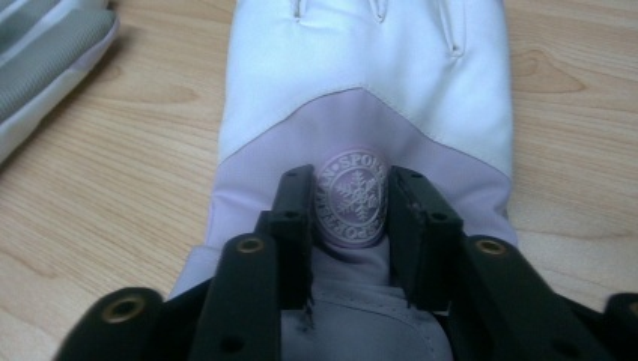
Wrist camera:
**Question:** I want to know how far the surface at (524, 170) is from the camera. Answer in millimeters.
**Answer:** about 124 millimeters

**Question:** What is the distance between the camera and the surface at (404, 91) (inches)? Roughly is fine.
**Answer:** about 4 inches

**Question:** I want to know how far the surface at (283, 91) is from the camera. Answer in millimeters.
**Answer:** about 92 millimeters

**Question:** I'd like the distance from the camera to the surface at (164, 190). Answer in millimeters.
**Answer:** about 138 millimeters

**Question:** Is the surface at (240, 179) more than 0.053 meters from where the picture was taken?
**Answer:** yes

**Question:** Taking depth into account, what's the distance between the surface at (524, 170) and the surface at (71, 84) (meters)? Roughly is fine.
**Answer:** about 0.21 meters

